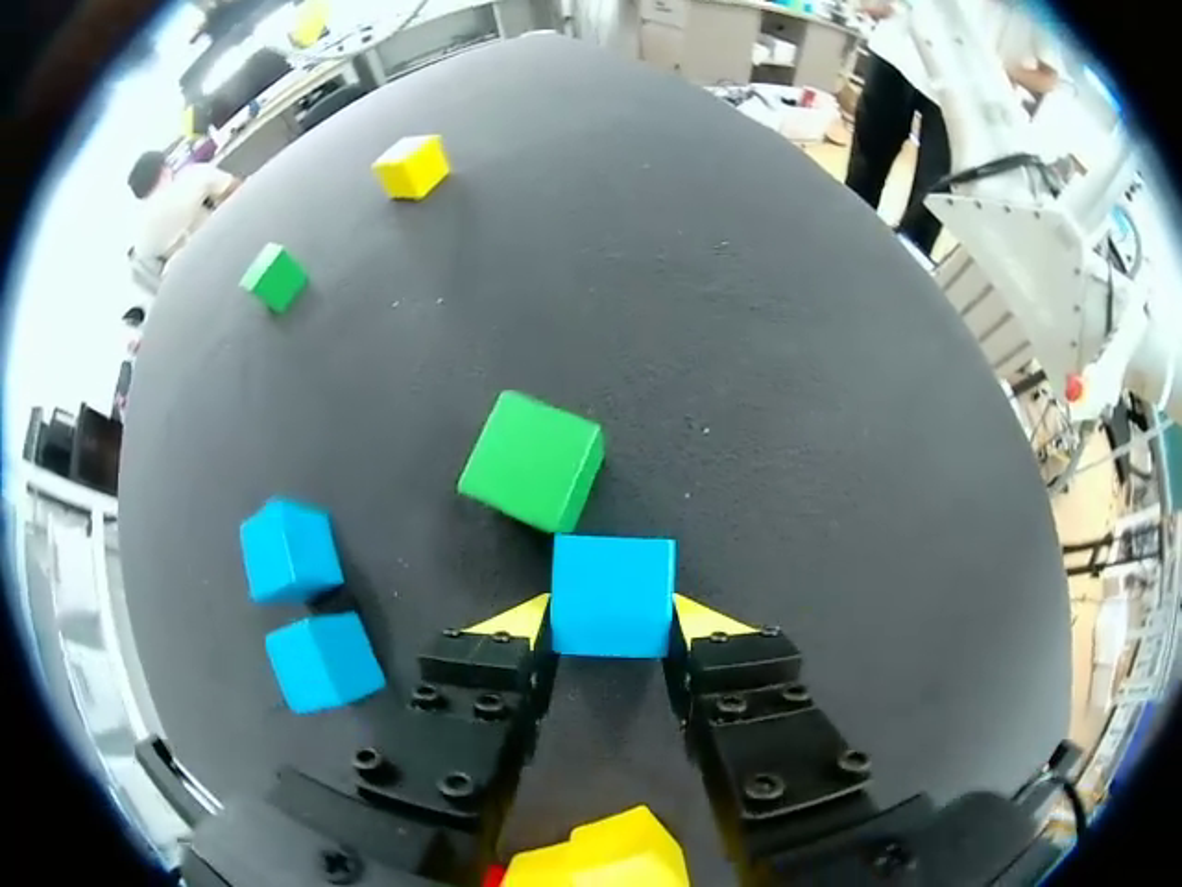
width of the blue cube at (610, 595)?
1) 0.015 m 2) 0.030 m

2

